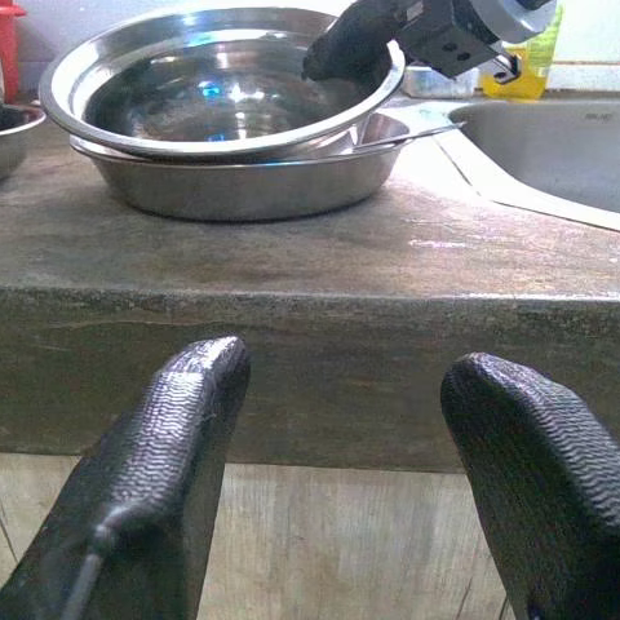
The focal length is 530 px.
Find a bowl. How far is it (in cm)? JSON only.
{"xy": [199, 84], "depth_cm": 29.2}
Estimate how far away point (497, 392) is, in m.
0.083
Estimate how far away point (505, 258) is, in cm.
19.2
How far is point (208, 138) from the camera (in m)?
0.287
